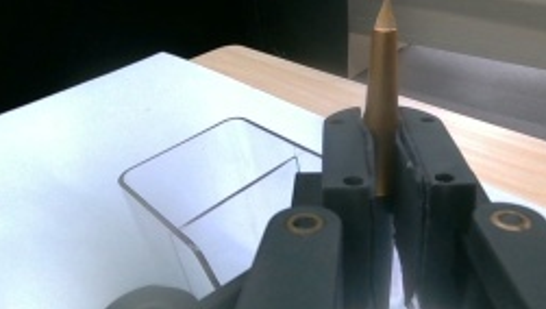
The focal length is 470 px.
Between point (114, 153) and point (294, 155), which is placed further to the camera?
point (114, 153)

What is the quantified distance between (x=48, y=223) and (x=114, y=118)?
149 millimetres

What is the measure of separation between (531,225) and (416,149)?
0.95 inches

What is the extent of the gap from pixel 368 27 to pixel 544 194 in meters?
1.466

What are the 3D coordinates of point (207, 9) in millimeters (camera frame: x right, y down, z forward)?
(-204, -461, 1511)

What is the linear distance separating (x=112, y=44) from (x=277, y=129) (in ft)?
3.508

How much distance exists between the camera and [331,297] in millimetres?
55

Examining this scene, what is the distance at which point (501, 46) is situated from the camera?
4.373 feet

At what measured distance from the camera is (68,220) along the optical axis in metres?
0.351

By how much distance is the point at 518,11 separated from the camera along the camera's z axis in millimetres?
1242

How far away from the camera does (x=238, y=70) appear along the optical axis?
0.583 meters

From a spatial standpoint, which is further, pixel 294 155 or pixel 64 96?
pixel 64 96

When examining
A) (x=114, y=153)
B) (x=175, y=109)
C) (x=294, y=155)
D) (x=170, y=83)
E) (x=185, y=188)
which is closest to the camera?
(x=294, y=155)

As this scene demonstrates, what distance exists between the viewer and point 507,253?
0.061 meters

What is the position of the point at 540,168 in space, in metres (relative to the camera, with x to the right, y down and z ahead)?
(0.201, 0.011, 0.334)

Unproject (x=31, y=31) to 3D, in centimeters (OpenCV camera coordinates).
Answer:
(-57.2, -29.7, 119.2)

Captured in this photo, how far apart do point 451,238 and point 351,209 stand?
17 mm

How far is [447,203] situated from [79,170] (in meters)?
0.380

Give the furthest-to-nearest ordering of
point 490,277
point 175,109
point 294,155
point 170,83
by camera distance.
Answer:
point 170,83 > point 175,109 > point 294,155 > point 490,277

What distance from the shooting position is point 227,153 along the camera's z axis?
0.748ft

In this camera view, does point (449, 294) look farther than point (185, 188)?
No

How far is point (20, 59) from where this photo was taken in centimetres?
118.7

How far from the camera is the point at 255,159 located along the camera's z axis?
0.227 m
